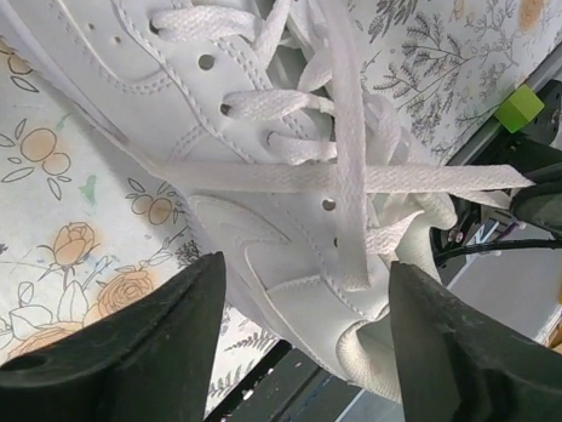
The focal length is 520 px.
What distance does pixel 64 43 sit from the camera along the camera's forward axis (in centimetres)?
13.7

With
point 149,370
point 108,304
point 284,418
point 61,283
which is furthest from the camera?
point 284,418

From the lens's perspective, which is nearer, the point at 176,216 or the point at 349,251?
the point at 349,251

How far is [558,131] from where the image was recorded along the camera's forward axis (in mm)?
524

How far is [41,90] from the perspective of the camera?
0.185 meters

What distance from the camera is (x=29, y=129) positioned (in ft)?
0.615

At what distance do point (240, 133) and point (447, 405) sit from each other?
0.090 meters

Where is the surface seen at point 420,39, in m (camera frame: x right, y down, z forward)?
(0.087, -0.106, 0.316)

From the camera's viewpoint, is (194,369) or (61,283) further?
(61,283)

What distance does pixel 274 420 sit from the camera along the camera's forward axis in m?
0.369

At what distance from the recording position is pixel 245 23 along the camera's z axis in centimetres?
13.8

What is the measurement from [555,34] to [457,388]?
0.457 m

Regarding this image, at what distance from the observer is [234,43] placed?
0.139 metres

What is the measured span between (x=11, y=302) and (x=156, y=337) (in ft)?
0.475

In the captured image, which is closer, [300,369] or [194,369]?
[194,369]

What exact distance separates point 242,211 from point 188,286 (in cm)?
5.2

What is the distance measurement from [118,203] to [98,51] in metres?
0.096

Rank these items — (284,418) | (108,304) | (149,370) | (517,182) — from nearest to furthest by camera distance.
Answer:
(149,370) → (517,182) → (108,304) → (284,418)

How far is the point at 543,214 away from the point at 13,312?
202 millimetres

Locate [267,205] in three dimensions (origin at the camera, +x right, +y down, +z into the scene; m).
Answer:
(-0.004, -0.002, 0.161)

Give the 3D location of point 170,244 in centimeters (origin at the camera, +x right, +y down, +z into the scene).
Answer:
(-5.1, 1.6, 24.8)

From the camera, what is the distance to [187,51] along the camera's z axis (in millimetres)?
136

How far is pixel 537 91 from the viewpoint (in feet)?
1.495
